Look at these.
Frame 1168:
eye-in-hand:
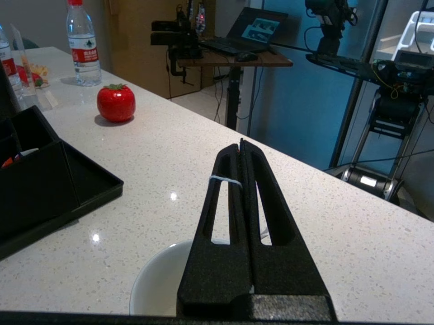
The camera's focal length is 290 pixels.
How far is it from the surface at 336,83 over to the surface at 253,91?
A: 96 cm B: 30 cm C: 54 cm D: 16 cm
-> C
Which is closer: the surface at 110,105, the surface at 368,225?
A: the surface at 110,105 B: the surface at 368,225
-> B
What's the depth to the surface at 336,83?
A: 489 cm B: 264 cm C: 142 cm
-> C
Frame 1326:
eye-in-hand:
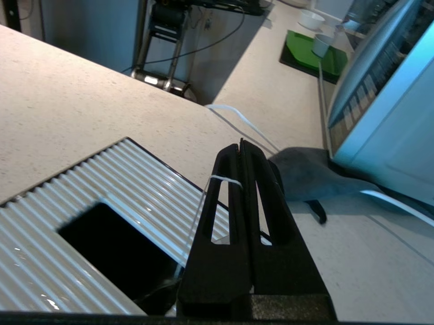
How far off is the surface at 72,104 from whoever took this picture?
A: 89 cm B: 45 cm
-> B
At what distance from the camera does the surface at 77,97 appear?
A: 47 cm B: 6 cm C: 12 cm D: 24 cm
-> A
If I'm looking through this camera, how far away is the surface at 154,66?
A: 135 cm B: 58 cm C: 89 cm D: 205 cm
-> A
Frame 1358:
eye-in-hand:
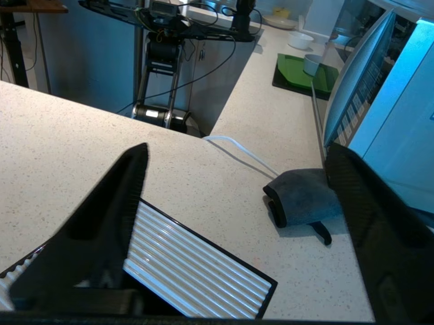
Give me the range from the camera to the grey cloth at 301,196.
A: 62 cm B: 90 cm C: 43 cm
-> C
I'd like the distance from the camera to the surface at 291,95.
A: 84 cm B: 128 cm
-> A
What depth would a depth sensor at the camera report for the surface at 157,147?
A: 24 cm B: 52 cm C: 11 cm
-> B
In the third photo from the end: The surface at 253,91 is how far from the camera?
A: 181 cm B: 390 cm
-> A
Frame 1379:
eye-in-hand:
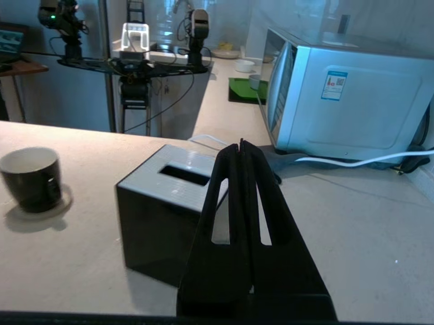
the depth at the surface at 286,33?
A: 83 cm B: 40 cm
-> A
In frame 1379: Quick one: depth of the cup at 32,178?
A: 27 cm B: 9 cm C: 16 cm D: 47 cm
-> D
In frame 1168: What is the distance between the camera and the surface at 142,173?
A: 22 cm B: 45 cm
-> B
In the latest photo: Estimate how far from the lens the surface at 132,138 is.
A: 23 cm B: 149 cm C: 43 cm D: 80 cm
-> D
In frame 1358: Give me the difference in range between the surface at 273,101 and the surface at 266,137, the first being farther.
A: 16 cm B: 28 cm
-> A
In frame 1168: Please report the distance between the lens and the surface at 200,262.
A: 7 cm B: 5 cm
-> A
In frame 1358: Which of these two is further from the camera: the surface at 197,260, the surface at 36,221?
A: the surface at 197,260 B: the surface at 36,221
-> B
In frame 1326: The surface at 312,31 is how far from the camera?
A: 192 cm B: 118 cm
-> B
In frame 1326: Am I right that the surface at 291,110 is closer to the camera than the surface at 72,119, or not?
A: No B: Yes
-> A
